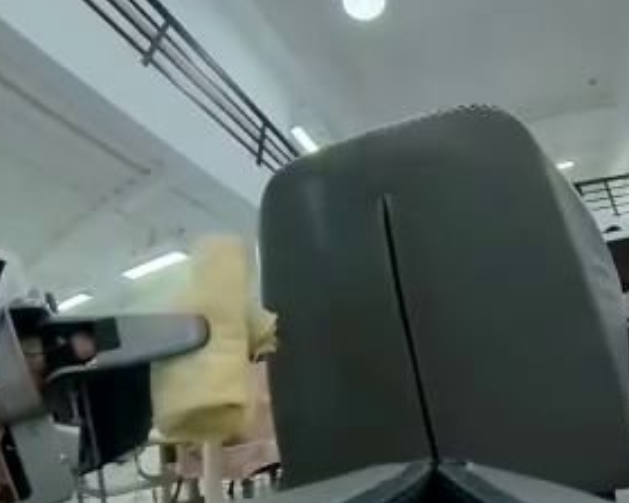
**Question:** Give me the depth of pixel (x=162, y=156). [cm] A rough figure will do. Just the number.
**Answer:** 302

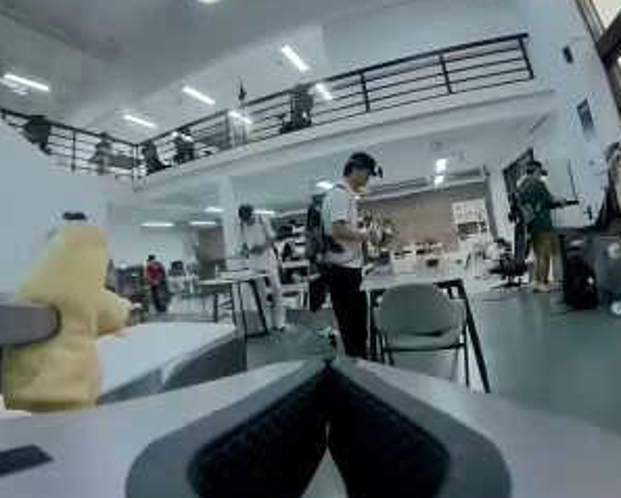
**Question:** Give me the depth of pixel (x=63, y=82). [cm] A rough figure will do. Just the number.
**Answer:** 670

